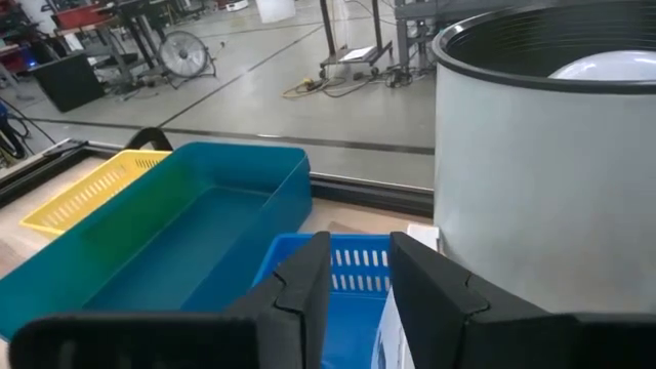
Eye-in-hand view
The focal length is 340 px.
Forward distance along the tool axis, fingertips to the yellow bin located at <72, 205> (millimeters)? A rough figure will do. Approx. 281 mm.
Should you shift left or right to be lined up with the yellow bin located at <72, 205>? Left.
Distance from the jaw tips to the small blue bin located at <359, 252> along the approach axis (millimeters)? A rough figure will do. Approx. 119 mm.
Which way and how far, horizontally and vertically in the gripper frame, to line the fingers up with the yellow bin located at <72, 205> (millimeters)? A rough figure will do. Left by 331 mm, down by 109 mm.
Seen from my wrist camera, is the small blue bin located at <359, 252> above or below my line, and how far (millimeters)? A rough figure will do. Down by 76 mm.
